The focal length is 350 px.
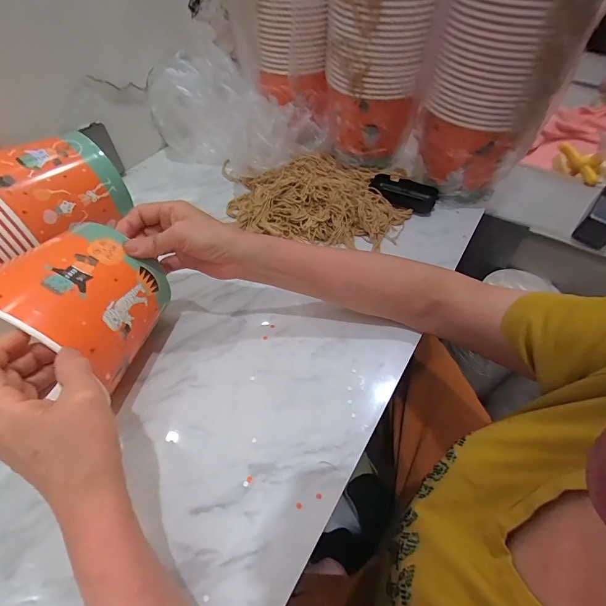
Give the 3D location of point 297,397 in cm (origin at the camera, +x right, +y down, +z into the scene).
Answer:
(-0.6, 10.5, 38.6)

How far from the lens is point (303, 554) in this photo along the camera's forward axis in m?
0.30

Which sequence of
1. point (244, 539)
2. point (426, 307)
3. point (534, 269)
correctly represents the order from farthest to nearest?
1. point (534, 269)
2. point (426, 307)
3. point (244, 539)

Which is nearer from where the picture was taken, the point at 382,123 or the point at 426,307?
the point at 426,307

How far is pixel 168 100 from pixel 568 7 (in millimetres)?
551

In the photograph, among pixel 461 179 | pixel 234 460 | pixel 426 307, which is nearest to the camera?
pixel 234 460

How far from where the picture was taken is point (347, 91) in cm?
53.6

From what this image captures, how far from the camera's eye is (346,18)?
18.74 inches

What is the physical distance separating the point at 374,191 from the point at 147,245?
0.35 metres

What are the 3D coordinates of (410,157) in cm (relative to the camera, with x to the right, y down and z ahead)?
(18.9, -25.7, 61.2)

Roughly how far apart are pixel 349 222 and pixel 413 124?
8.46 inches

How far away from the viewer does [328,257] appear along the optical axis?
387 millimetres

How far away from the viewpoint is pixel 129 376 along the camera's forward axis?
399mm

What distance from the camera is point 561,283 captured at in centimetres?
70.2

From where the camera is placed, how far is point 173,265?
41.1 centimetres

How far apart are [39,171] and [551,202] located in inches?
34.78

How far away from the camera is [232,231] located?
0.36 meters

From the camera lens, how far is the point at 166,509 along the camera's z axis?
32.0cm

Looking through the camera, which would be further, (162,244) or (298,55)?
(298,55)

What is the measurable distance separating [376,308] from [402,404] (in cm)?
26.8

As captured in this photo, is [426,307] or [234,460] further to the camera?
[426,307]

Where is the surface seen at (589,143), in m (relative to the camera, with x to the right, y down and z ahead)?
(0.891, -0.497, 1.079)

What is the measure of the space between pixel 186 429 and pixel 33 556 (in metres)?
0.15
